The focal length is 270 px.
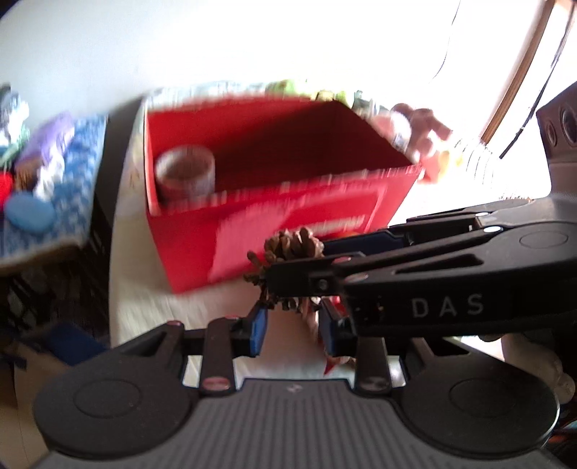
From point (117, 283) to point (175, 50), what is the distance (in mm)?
619

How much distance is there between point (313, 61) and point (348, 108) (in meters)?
0.483

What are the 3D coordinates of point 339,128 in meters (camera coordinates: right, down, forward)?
(0.068, -0.178, 0.403)

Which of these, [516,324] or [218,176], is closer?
[516,324]

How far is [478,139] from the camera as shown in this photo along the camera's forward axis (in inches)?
49.47

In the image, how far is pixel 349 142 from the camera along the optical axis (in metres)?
0.388

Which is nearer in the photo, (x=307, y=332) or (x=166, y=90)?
(x=307, y=332)

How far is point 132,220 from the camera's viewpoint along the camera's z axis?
326mm

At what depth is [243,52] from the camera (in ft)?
1.991

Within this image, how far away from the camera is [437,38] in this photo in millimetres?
711

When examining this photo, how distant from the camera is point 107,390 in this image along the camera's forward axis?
45mm

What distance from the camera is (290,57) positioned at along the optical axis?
0.665 m

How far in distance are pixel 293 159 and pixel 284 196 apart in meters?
0.246

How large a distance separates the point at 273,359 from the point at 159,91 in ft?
2.361

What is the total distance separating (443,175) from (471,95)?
3.196 feet

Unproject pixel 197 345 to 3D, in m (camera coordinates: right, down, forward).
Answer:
(-0.037, 0.039, 0.089)

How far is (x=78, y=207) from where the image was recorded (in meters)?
0.335

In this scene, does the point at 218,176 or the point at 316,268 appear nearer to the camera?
the point at 316,268

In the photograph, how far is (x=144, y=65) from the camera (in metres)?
0.520

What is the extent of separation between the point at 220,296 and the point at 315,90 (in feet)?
1.729

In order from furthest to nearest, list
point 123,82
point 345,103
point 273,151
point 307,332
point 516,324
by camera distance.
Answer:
point 123,82, point 273,151, point 345,103, point 307,332, point 516,324

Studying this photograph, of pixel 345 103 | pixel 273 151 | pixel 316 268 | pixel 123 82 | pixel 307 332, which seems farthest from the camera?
pixel 123 82

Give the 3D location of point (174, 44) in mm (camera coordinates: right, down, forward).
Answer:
(-320, -509, 510)
